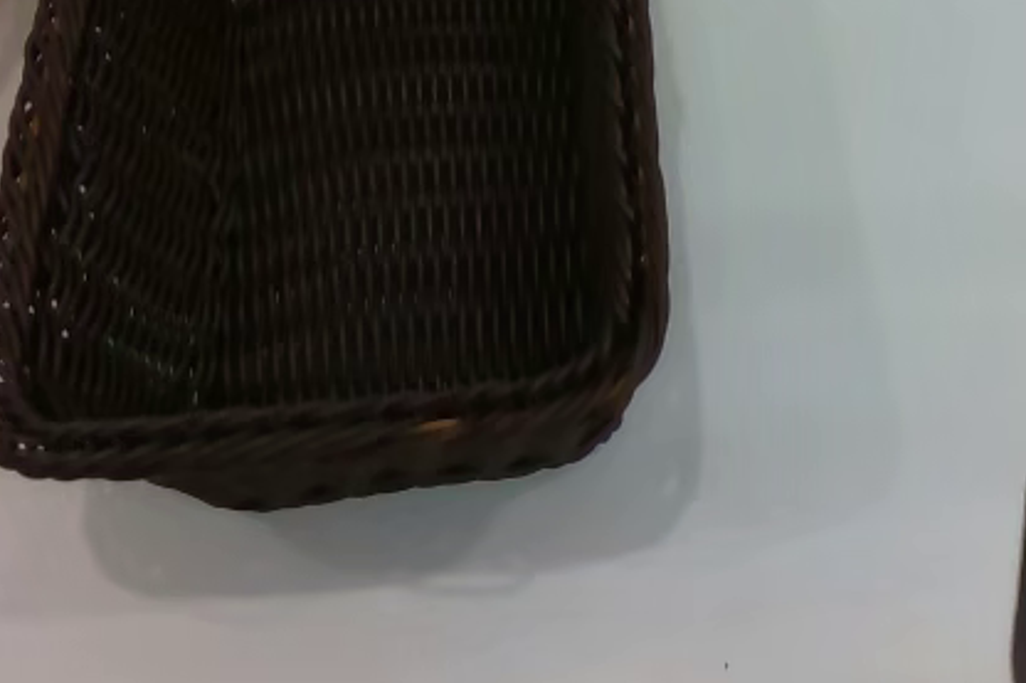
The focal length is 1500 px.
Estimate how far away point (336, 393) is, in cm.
52.3
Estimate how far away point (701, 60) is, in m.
0.614
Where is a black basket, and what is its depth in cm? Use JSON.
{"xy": [326, 122], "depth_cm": 59.3}
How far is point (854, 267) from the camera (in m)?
0.555
